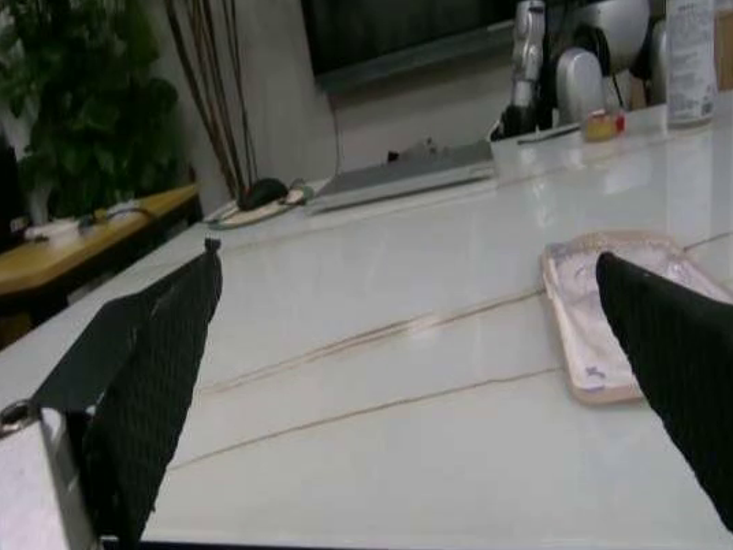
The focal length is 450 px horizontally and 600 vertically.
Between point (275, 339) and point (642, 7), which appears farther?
point (642, 7)

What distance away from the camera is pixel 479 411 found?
26.7 cm

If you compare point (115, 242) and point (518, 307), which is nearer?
point (518, 307)

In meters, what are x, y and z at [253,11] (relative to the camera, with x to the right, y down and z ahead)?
(-0.665, -1.166, 2.575)

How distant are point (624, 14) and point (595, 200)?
0.63m

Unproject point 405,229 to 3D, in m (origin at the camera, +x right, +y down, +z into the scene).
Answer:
(0.051, -0.045, 0.575)

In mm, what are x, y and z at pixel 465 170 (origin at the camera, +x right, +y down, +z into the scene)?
(153, -121, 680)

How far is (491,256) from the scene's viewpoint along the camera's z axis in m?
0.44

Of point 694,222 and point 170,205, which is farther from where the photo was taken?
point 170,205

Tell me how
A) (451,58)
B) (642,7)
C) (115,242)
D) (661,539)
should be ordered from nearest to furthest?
(661,539) < (642,7) < (115,242) < (451,58)

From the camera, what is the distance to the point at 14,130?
8.048 ft

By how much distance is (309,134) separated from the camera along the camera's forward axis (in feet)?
8.90

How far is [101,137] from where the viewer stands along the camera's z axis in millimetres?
2380

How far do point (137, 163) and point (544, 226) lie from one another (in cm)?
254.4

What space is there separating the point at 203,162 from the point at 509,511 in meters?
3.03

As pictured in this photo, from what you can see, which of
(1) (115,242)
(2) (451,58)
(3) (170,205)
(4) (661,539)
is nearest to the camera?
(4) (661,539)

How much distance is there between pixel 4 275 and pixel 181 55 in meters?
1.48

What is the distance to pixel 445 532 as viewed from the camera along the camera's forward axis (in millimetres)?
207

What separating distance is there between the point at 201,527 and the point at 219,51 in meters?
2.75

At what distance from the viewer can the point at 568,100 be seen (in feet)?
3.08

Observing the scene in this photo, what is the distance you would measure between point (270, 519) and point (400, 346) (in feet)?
0.48

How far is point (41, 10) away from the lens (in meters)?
2.28

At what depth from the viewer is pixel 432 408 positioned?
0.28 meters
